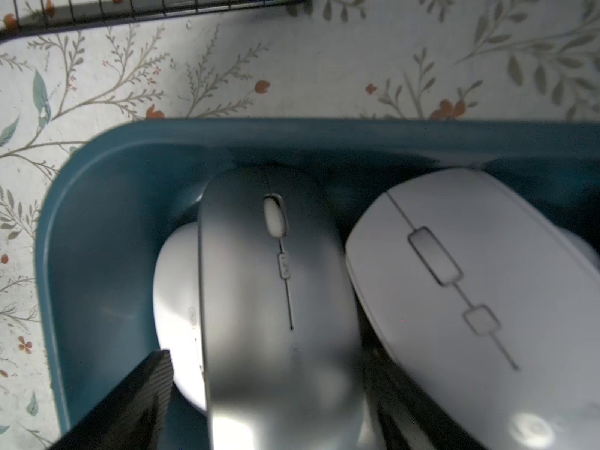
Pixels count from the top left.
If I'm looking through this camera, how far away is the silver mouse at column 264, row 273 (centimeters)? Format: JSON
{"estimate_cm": 8.5}
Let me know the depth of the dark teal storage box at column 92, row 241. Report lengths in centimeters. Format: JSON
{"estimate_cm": 8.0}
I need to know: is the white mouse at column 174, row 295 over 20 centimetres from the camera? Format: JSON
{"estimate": false}
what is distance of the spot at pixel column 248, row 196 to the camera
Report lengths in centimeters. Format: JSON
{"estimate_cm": 9.3}
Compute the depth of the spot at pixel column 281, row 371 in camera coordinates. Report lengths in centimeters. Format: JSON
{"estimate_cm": 8.0}
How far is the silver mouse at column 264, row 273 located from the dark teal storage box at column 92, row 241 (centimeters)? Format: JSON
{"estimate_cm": 6.1}
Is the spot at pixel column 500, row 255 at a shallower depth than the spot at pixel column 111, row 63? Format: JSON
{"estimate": true}
